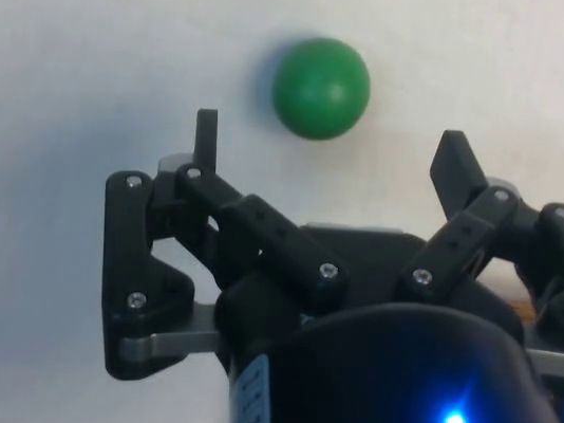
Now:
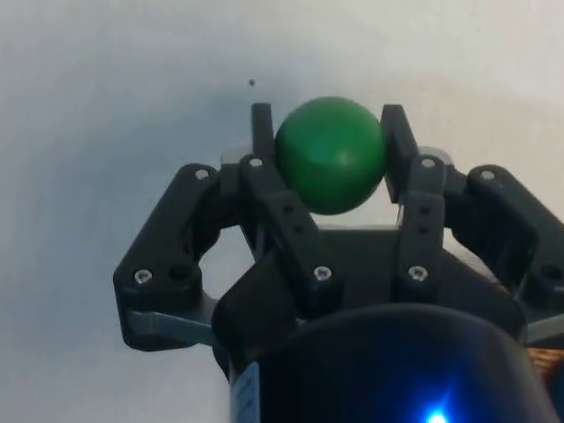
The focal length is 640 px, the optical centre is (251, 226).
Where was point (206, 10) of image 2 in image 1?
[254, 14]
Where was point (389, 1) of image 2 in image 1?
[433, 19]
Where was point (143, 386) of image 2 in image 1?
[141, 400]
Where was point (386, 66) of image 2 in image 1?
[423, 82]
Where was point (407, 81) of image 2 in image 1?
[441, 99]
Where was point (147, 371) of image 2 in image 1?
[148, 384]
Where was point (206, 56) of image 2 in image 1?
[248, 61]
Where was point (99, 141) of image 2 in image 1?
[129, 141]
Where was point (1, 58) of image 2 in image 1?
[38, 49]
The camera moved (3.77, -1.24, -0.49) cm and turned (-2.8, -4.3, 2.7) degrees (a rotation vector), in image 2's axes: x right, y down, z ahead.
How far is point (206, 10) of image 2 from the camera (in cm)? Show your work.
Match in image 1: (254, 14)
Lens distortion: small
Without the rotation = (254, 14) rotated by (2.8, 4.3, -2.7) degrees = (292, -23)
Shift in x = 292 - 206 = 86 px
Pixels from centre = 292 - 251 = 41 px
Depth = (focal length · move right - pixels from centre · move ahead) / shift = (640 · 3.77 - 41 · (-0.49)) / 86 = (2412.8 - (-20.09)) / 86 = 2432.89 / 86 = 28.3 cm
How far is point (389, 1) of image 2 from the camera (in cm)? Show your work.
Match in image 1: (433, 19)
Lens distortion: small
Without the rotation = (433, 19) rotated by (2.8, 4.3, -2.7) degrees = (479, -32)
Shift in x = 479 - 389 = 90 px
Pixels from centre = 479 - 251 = 228 px
Depth = (focal length · move right - pixels from centre · move ahead) / shift = (640 · 3.77 - 228 · (-0.49)) / 90 = (2412.8 - (-111.72)) / 90 = 2524.52 / 90 = 28.1 cm
